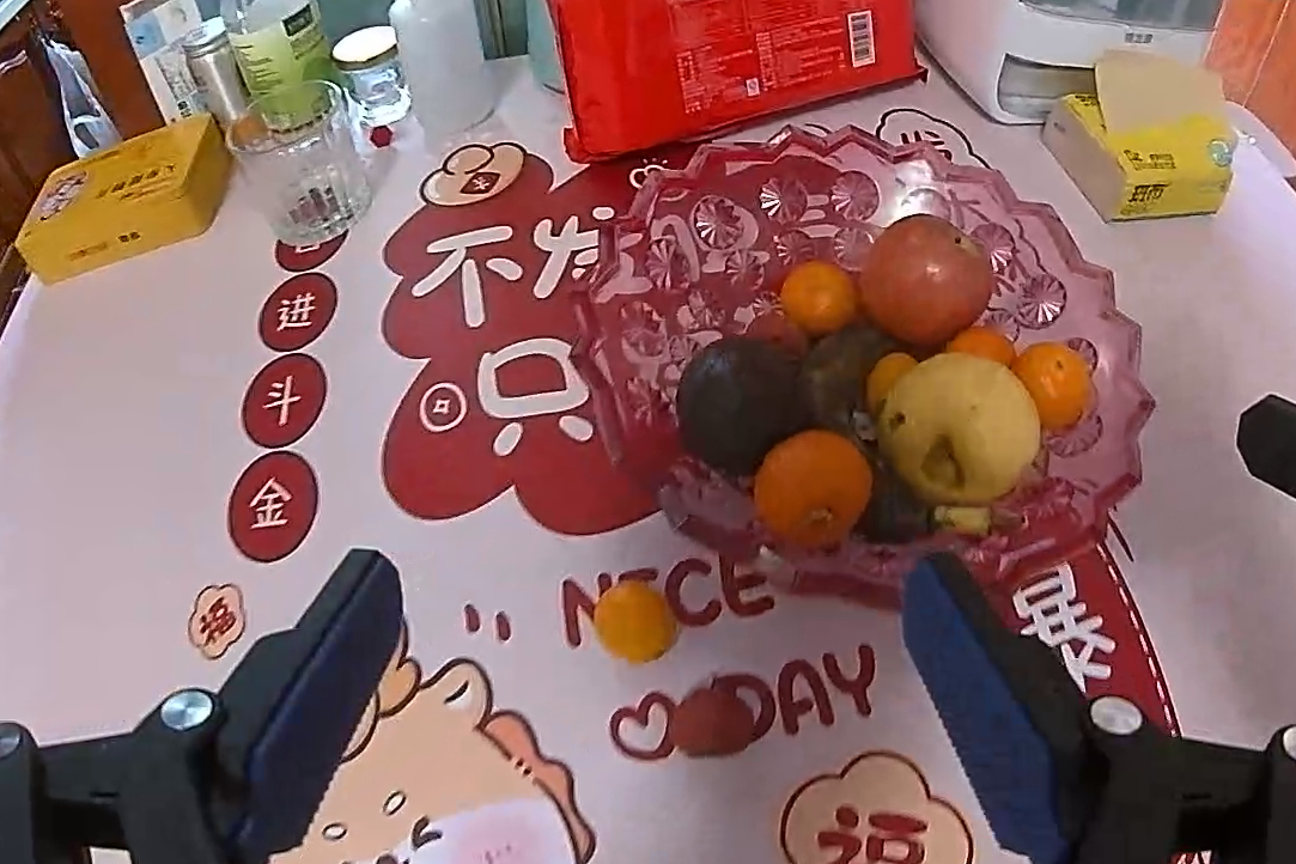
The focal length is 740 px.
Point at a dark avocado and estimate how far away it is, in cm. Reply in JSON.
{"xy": [738, 401], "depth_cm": 28.6}
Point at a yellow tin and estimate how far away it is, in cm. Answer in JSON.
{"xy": [128, 198], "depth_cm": 43.8}
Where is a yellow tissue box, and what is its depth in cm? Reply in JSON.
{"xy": [1145, 144], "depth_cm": 42.1}
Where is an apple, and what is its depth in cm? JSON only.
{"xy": [924, 281], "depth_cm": 34.2}
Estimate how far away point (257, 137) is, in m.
0.496
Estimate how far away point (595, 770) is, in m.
0.268
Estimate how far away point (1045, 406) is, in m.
0.296
